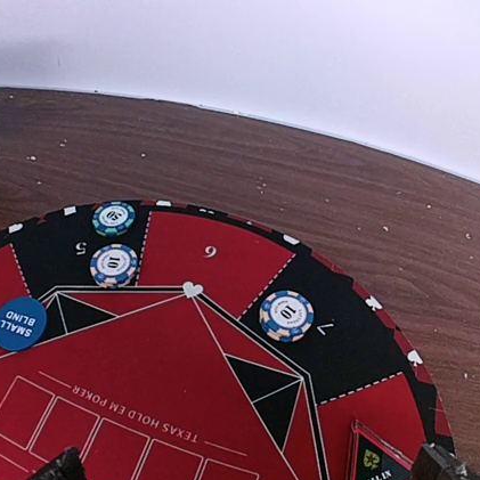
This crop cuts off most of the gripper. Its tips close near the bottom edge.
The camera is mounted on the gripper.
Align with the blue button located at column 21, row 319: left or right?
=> left
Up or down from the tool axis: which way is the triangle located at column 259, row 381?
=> down
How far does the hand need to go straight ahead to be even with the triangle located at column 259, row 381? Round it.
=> approx. 0.15 m
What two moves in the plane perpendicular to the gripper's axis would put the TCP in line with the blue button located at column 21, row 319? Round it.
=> left: 0.18 m, down: 0.06 m
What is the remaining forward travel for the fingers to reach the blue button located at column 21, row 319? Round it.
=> approx. 0.17 m
